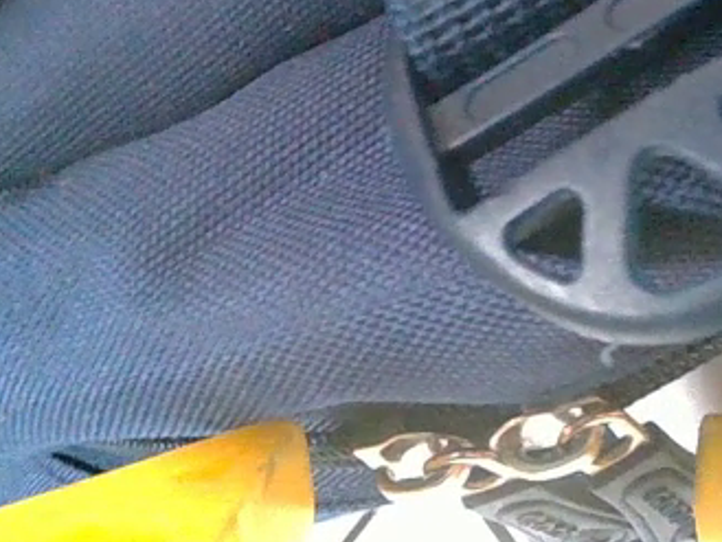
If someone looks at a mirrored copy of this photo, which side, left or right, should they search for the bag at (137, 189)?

right

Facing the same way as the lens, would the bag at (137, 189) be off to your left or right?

left

